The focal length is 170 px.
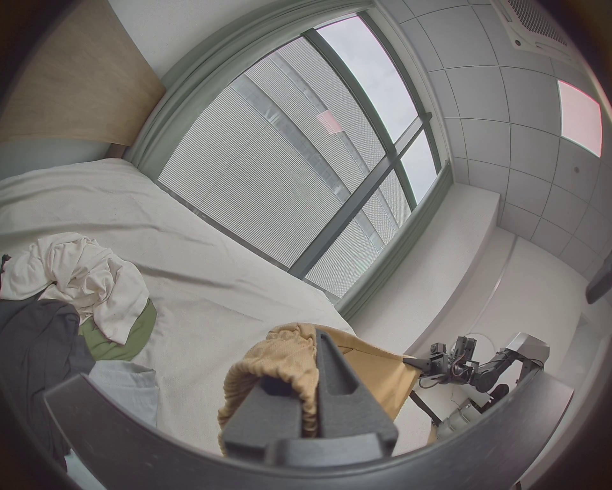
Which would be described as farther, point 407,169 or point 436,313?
point 407,169

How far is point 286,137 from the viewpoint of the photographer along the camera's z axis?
3.591ft

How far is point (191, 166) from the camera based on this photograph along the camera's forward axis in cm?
88.3

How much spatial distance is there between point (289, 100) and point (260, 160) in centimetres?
51.7

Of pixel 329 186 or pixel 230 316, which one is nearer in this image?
pixel 230 316

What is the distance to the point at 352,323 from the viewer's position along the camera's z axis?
2020 mm

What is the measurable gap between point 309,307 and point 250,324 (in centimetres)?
62.3

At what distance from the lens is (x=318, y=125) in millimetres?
1153

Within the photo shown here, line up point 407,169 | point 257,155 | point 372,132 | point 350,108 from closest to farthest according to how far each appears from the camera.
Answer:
point 257,155 → point 350,108 → point 372,132 → point 407,169

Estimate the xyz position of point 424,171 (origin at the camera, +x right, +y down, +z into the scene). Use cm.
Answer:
(160.3, -99.0, 181.8)

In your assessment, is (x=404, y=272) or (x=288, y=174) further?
(x=404, y=272)

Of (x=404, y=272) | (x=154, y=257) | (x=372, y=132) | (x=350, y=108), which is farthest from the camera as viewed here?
(x=404, y=272)

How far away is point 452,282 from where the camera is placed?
4.837 ft

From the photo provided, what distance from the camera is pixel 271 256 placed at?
4.744ft

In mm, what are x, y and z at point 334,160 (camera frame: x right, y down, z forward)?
(261, -739, 1345)

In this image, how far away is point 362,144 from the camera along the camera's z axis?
4.568 feet

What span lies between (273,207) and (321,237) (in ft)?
1.782

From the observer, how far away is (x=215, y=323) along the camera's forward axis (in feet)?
1.298

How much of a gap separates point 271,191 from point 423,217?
76.28 inches

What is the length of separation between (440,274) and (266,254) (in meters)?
1.978

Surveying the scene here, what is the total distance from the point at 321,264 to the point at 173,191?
1.372 m

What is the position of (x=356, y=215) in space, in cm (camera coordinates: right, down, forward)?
(49.8, -29.2, 154.9)

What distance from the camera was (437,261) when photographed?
1.705m
